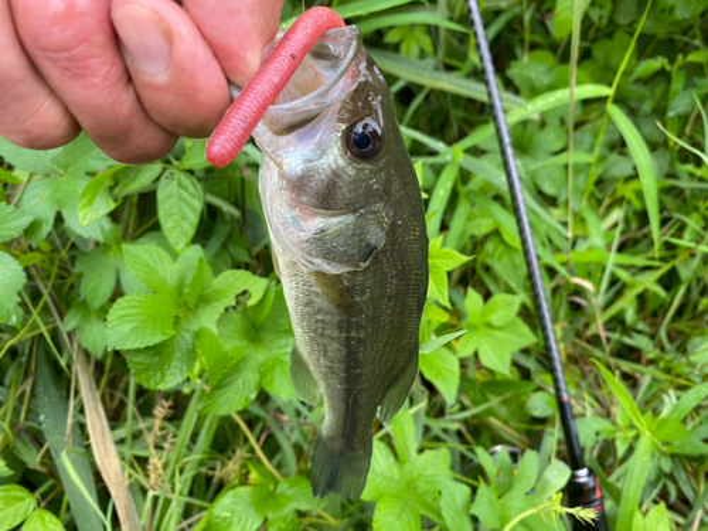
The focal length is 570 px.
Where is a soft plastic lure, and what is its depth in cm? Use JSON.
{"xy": [268, 84], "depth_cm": 14.4}
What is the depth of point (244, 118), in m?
0.139
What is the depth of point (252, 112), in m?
0.141
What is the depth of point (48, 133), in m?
0.191
